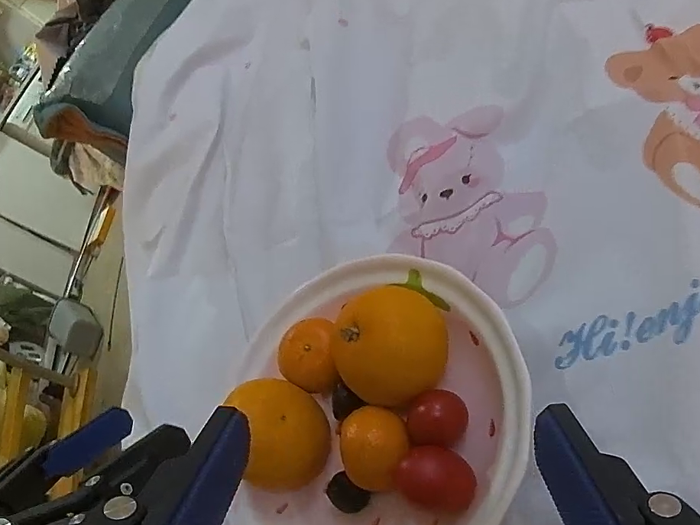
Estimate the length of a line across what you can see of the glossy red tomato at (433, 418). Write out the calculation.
Actual span ≈ 2.9 cm
Endpoints: (406, 418), (468, 418)
Apparent span = 468 - 406 = 62 px
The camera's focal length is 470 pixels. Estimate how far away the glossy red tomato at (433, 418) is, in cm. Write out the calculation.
Depth = focal length × actual span / apparent span = 470 × 2.9 / 62 = 22.0 cm
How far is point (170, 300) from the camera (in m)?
0.370
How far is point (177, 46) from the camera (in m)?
0.481
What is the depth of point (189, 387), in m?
0.326
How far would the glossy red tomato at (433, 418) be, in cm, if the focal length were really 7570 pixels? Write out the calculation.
Depth = focal length × actual span / apparent span = 7570 × 2.9 / 62 = 354.1 cm
